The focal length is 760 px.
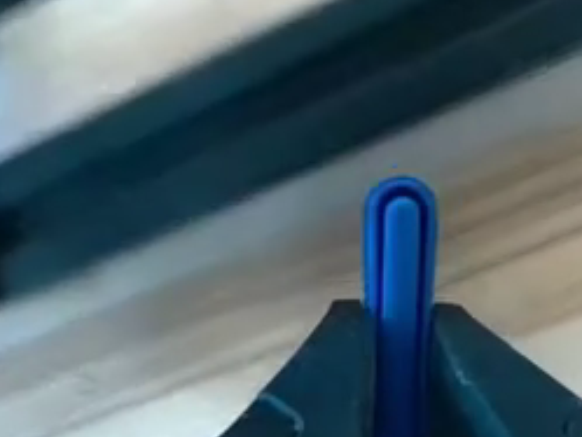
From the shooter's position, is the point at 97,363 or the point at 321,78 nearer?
the point at 321,78

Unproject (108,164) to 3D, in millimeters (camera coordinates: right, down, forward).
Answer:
(-25, -8, 108)

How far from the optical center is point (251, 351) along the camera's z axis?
124 millimetres

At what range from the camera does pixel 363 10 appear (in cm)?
9.7

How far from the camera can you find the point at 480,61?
10.5cm

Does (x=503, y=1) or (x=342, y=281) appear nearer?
(x=503, y=1)

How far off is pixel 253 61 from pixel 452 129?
34 mm

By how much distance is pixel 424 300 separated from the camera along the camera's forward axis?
10.3 cm

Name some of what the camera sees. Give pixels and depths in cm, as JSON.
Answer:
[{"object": "thin blue stick", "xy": [398, 262], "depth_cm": 10.2}]

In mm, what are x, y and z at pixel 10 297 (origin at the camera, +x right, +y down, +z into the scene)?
(-48, 14, 132)

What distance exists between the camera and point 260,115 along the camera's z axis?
0.103 meters

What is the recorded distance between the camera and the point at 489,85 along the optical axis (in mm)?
111

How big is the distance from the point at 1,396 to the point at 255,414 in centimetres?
7.9

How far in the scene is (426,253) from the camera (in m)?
0.103

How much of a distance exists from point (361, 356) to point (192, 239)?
0.154 feet

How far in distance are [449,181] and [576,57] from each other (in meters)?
0.026

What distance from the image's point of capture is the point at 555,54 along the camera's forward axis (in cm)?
10.8
